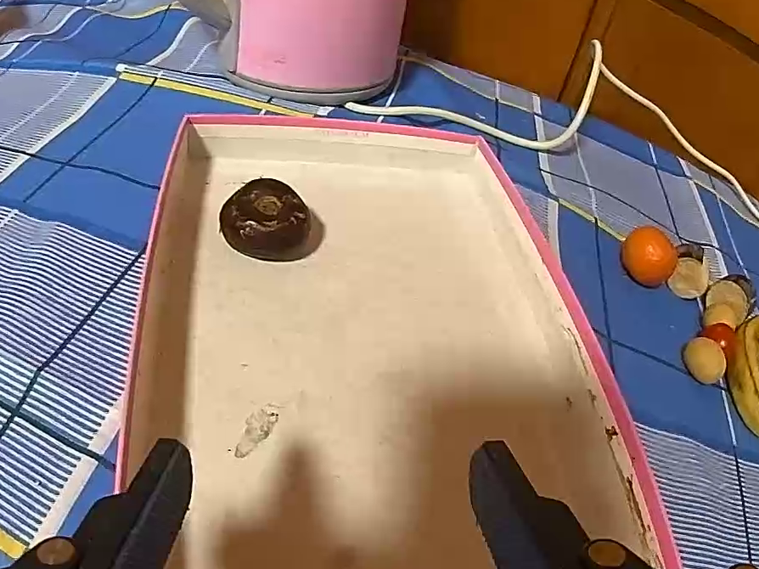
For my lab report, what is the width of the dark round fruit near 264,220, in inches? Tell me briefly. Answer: 1.7 inches
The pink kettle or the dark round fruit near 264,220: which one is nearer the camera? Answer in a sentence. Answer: I'd say the dark round fruit.
